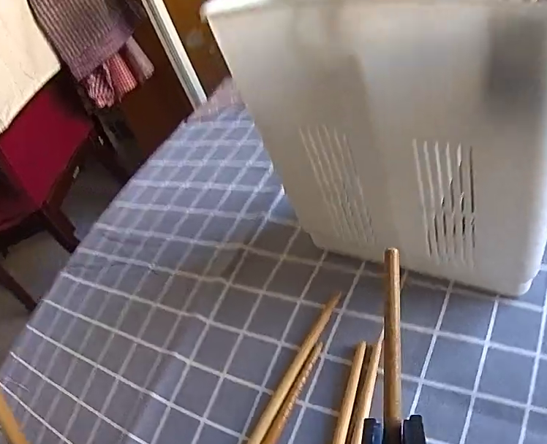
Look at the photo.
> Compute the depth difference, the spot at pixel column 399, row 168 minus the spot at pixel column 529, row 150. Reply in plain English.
Something like 0.044 m.
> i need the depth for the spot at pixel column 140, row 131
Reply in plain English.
Somewhere near 1.503 m.
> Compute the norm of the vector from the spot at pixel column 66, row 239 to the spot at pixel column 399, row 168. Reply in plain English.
Somewhere around 1.329 m.
